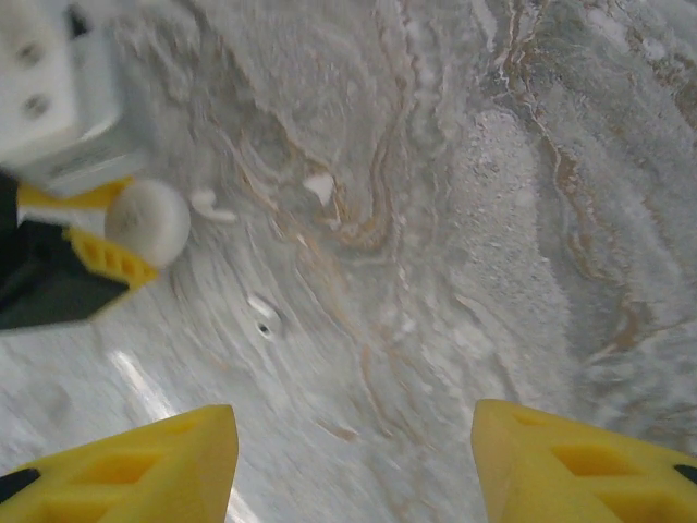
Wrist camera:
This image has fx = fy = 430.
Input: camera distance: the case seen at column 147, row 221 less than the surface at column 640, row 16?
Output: Yes.
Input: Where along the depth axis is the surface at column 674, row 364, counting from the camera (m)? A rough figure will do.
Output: 0.23 meters.
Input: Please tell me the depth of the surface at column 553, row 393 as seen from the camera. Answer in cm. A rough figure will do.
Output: 23 centimeters.
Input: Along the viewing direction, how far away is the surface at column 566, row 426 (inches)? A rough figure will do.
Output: 3 inches.
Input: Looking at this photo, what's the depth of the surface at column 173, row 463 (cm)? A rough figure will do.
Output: 7 centimeters.
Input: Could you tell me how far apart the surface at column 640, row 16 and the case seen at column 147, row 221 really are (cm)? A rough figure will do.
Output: 34 centimeters.
